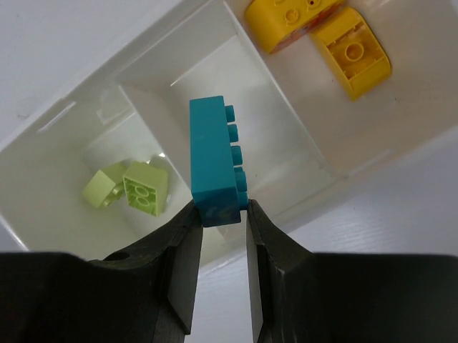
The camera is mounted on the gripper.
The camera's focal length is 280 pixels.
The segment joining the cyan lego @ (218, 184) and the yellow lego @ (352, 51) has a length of 0.155 metres.
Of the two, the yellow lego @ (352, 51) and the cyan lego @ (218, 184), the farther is the yellow lego.
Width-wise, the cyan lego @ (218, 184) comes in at 0.024 metres.
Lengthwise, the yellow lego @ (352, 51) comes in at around 0.059 metres.
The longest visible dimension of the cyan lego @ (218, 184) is 0.068 metres.
